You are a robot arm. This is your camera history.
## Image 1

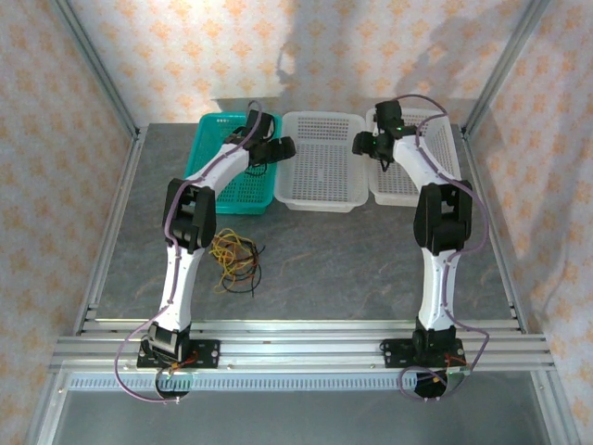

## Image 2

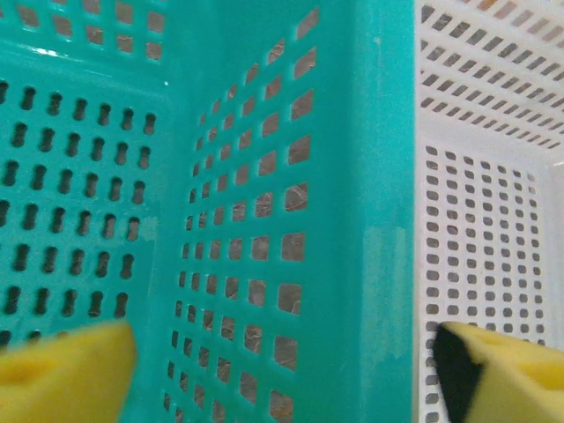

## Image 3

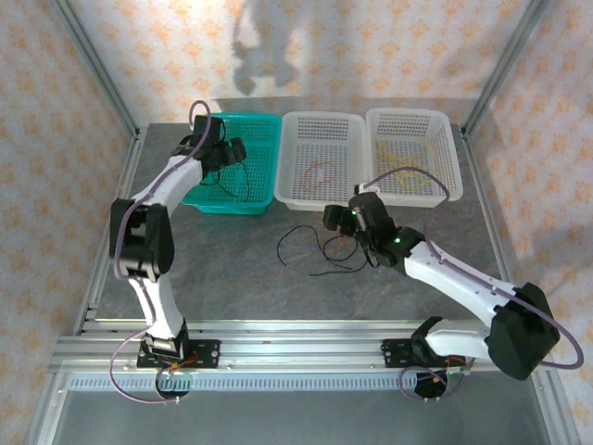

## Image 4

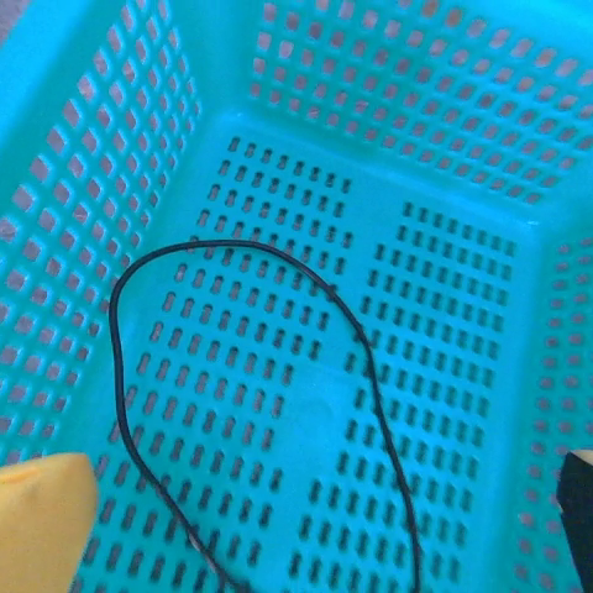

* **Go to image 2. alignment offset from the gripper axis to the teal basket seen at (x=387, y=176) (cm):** 1.8 right and 5.1 up
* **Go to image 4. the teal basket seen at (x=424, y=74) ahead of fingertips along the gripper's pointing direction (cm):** 17.6
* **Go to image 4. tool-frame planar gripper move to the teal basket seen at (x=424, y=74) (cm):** 4.5 right and 6.7 up
